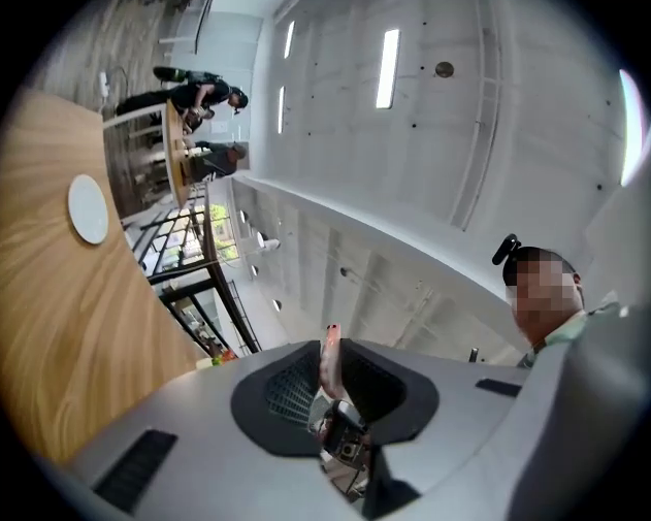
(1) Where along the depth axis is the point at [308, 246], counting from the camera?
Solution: 531.1 centimeters.
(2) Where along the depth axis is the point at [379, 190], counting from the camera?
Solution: 269.1 centimeters.
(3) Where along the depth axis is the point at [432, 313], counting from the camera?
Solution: 227.2 centimeters.
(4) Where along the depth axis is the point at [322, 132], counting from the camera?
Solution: 328.4 centimeters.
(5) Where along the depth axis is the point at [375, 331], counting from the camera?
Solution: 370.9 centimeters.
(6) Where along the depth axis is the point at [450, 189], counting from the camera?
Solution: 171.9 centimeters.
